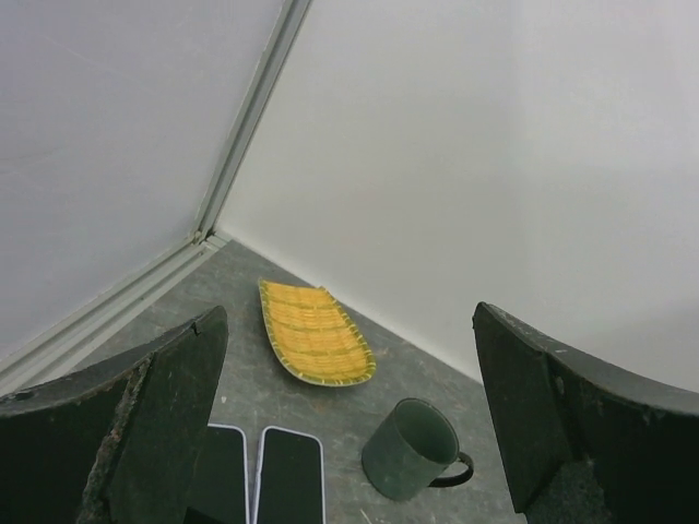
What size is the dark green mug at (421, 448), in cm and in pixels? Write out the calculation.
Actual span ≈ 12.0 cm
Opposite edges: (368, 479), (454, 429)
Span in the image = √((454 − 368)² + (479 − 429)²) = 99 px
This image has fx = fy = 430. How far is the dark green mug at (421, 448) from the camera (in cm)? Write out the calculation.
Distance = focal length × actual span ÷ span in the image = 430 × 12.0 ÷ 99 = 52.1 cm
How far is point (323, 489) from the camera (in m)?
0.461
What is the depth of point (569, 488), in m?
0.084
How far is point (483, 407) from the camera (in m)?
0.755
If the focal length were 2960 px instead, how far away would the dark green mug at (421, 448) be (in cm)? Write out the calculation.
Distance = focal length × actual span ÷ span in the image = 2960 × 12.0 ÷ 99 = 358.8 cm
